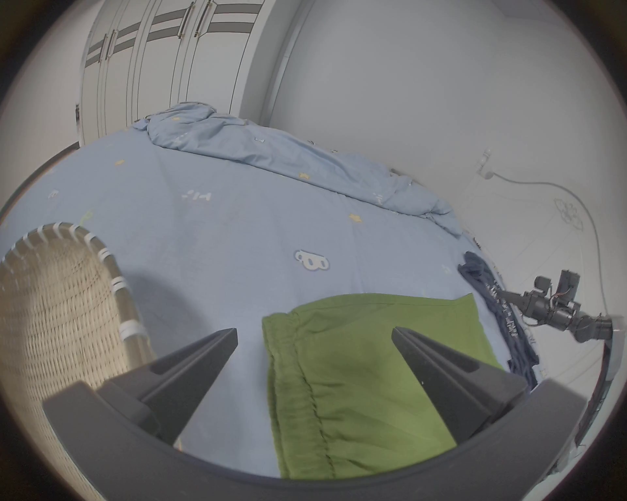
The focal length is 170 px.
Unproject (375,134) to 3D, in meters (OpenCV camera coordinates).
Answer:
(0.503, -0.940, 1.163)

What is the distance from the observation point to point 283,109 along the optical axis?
1035mm

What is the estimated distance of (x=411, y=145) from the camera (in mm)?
1201

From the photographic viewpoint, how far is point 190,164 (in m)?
0.30

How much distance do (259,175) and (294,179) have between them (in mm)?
84

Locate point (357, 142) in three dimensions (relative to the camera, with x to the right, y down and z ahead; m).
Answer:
(0.356, -0.881, 1.216)

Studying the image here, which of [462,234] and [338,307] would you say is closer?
[338,307]

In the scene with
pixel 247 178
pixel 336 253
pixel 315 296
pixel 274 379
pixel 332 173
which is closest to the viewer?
pixel 274 379

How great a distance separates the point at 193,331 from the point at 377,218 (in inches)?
16.20

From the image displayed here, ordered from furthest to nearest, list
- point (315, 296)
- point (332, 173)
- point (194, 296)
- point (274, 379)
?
1. point (332, 173)
2. point (315, 296)
3. point (194, 296)
4. point (274, 379)

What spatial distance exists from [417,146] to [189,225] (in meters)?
1.72

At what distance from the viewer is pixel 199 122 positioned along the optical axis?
40.0 cm

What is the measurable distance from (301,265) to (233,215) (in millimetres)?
127

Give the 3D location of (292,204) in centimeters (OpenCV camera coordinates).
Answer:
(-4.0, -8.6, 30.6)

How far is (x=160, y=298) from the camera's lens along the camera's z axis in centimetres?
12.0

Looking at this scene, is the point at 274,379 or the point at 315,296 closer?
the point at 274,379

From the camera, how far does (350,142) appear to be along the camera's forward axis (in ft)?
4.00

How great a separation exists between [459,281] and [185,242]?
1.823 feet

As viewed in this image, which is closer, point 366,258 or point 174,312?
point 174,312

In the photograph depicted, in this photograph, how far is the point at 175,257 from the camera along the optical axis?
6.03 inches

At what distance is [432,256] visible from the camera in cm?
37.3

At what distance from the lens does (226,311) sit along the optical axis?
140 millimetres

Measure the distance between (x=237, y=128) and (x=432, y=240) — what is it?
70.2 cm
